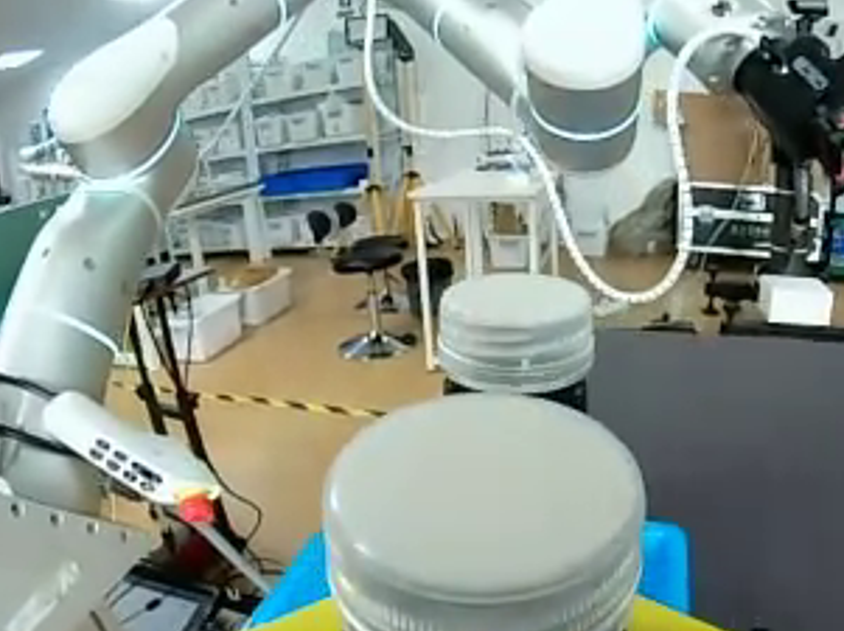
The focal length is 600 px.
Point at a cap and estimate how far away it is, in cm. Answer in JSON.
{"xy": [483, 511], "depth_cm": 7.5}
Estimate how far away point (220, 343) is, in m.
2.688
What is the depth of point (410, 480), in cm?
7.9
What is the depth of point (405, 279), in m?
2.967
